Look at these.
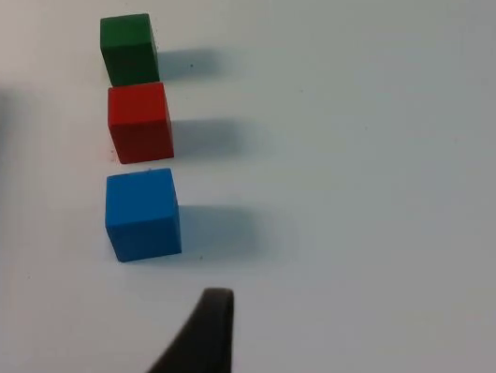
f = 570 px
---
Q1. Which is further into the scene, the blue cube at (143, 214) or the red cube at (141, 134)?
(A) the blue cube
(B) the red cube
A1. B

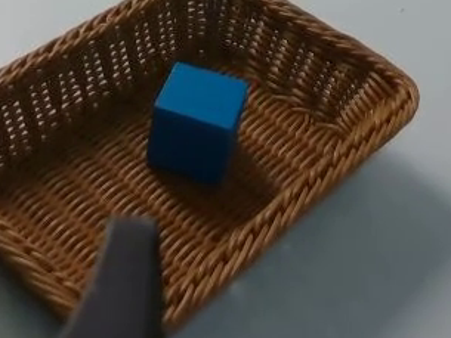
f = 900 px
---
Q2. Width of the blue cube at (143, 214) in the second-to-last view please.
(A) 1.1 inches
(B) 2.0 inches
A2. B

